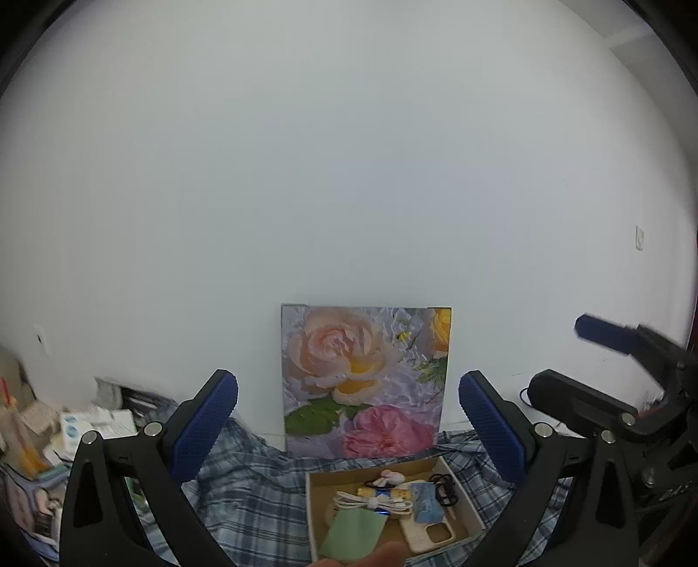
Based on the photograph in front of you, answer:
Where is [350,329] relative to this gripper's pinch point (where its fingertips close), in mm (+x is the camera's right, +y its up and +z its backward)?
(4, -26, -312)

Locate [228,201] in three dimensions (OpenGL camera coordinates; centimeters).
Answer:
(-20.7, 15.9, -41.0)

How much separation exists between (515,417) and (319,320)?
387mm

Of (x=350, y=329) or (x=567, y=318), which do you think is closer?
(x=350, y=329)

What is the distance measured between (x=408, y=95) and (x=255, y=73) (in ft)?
0.996

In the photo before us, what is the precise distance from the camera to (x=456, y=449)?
422mm

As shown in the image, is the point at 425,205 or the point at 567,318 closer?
the point at 425,205

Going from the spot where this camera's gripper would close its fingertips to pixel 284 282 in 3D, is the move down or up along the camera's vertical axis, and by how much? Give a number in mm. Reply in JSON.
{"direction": "up", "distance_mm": 53}

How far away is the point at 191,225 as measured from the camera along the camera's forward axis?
0.408 m

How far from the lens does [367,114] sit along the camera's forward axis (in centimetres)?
40.9

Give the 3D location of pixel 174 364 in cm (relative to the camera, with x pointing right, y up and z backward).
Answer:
(-34.9, -14.2, -43.9)

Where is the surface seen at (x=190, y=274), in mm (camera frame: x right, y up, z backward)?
(-284, 34, -421)

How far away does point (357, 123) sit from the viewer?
410 millimetres

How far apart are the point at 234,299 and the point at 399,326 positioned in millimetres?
287

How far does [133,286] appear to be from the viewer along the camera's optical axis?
1.334ft

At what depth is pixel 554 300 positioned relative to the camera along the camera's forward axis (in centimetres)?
52.1

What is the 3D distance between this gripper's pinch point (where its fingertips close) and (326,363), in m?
0.323

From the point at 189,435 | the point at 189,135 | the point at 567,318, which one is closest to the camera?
the point at 189,435

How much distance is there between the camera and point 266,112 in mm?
388

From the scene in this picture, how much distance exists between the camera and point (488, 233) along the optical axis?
0.470 metres

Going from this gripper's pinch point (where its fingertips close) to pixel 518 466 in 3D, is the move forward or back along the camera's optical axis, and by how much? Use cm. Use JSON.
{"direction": "back", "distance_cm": 7.7}

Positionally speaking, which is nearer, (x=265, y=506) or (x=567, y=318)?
(x=265, y=506)

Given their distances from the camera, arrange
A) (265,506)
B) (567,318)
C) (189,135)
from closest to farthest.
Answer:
1. (265,506)
2. (189,135)
3. (567,318)

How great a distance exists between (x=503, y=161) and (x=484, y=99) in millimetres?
156

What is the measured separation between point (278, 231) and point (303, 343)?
0.191 meters

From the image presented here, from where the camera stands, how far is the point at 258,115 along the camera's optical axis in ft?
1.272

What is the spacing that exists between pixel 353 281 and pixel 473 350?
294 mm
